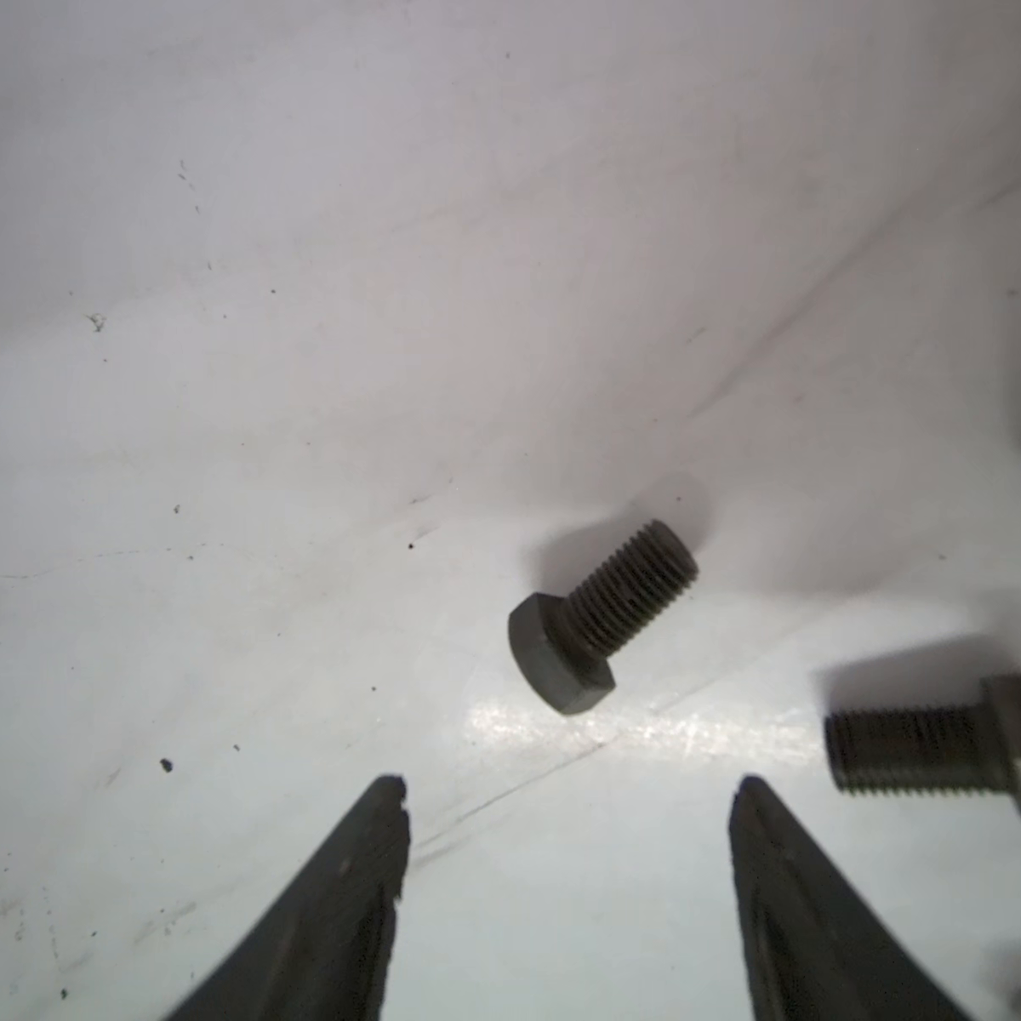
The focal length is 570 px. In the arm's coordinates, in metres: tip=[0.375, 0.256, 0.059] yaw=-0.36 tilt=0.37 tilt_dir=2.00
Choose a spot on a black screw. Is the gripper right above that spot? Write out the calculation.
Black screw: at (570, 632)
Spot straight below the gripper: (622, 674)
Error right in the picture ≈ -0.009 m
Error up in the picture ≈ 0.017 m
Picture right, in the arm's axes = (cos(yaw), sin(yaw)) = (cos(-0.36), sin(-0.36)) = (0.936, -0.352)
Picture up, in the arm's axes = (-sin(yaw), cos(yaw)) = (0.352, 0.936)
Move = error right · picture right + error up · picture up = -0.009 · (0.936, -0.352) + 0.017 · (0.352, 0.936) = (-0.002, 0.019) m
Goal = tip + move = (0.375, 0.256) + (-0.002, 0.019) = (0.373, 0.275) m
Length of the move = √((-0.002)² + 0.019²) = 0.019 m
Lined up (within 0.02 m)? 0.019 < 0.02, so yes
